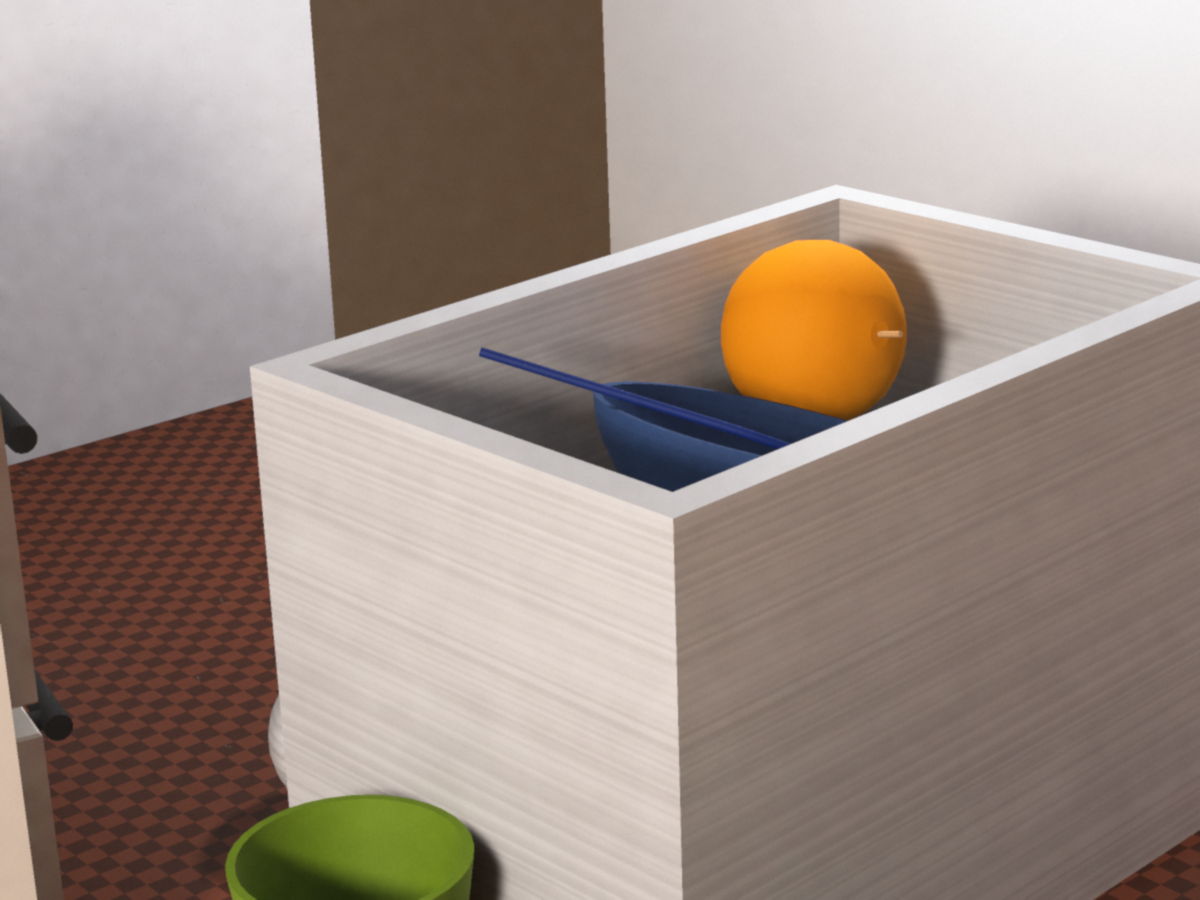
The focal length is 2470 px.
Between the point at (49, 583) and the point at (413, 365), which is nearer the lens?
(A) the point at (413, 365) (B) the point at (49, 583)
(A)
Is the point at (576, 261) in excess of 200 cm from the lens?
(A) Yes (B) No
(A)
Check: the point at (378, 315) nearer than 900 cm to camera?
(A) No (B) Yes
(B)
whats closer to the camera the point at (296, 725) or the point at (261, 601)
(A) the point at (261, 601) (B) the point at (296, 725)
(B)
